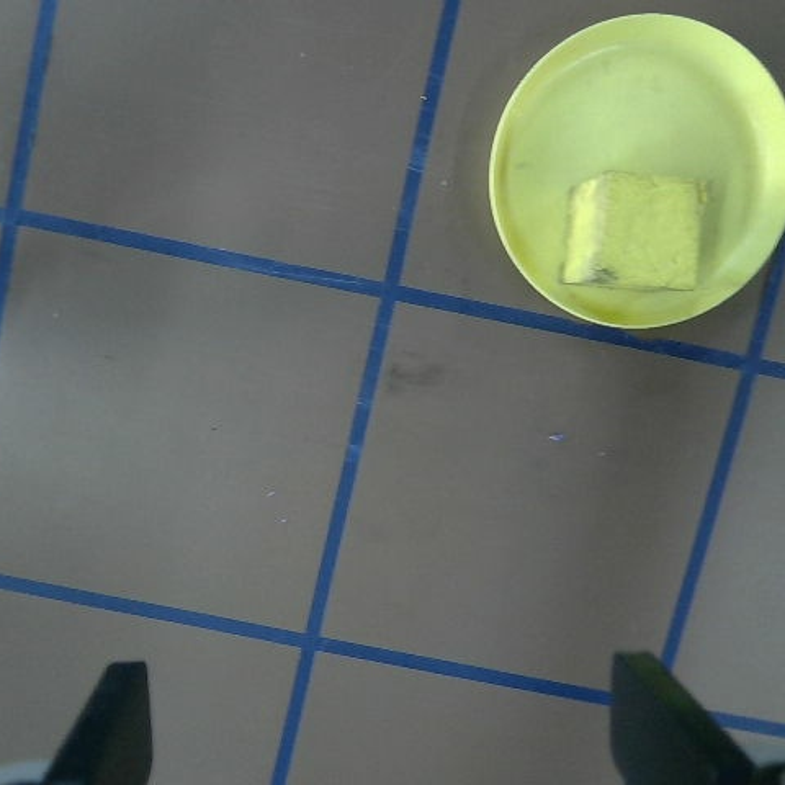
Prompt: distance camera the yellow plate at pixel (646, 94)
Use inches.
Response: 18.3

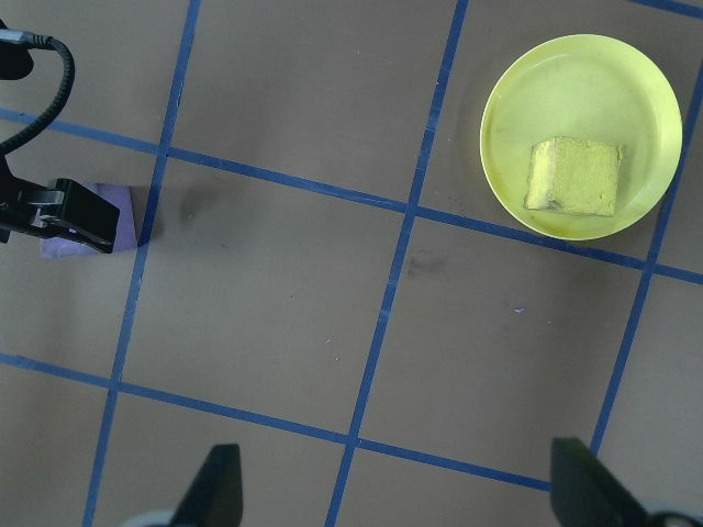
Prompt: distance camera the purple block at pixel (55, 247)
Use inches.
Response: 18.0

